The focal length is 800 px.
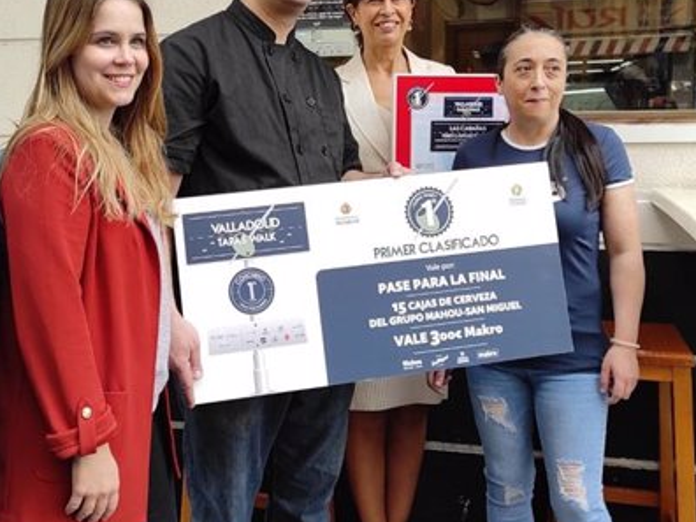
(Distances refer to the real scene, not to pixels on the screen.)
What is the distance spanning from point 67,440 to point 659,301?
7.49 feet

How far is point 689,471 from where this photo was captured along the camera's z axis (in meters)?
2.60

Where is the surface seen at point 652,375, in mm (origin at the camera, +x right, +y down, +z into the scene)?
(929, 345, 2594)

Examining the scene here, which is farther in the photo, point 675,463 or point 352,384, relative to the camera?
point 675,463

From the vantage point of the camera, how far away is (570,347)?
7.37 ft

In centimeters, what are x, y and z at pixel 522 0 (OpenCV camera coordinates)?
(75, -113, 348)

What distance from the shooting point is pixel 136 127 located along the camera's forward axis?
1.74 meters

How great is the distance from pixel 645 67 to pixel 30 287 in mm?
2793

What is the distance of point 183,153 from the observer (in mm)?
2003

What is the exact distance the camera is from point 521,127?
2.33 meters

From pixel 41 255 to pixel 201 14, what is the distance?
1.91 m

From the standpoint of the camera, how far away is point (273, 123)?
208 centimetres

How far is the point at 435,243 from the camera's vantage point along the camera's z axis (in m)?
2.21

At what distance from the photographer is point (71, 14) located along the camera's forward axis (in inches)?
60.9

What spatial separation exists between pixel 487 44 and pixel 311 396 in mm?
1871

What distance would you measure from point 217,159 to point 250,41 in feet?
1.08

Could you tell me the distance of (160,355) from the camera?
174cm

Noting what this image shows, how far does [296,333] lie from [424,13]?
185 centimetres

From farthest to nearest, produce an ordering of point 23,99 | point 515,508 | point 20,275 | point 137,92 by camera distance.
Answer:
point 23,99
point 515,508
point 137,92
point 20,275

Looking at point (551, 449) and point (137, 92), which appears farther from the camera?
point (551, 449)

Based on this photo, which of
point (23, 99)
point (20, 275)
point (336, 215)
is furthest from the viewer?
point (23, 99)

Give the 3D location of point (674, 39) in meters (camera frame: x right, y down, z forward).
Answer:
(1.34, -0.92, 3.40)

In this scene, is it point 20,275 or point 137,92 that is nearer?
point 20,275
